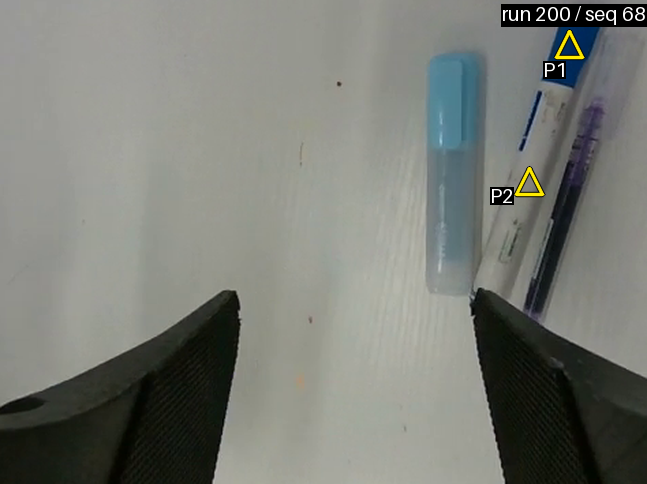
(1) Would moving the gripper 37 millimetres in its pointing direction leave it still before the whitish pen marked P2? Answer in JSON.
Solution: {"result": true}
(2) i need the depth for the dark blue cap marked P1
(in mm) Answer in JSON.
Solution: {"result_mm": 227}
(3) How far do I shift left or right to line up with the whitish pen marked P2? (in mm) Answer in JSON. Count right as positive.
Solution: {"right_mm": 79}
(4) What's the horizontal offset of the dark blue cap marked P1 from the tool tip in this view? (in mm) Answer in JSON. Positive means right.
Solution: {"right_mm": 92}
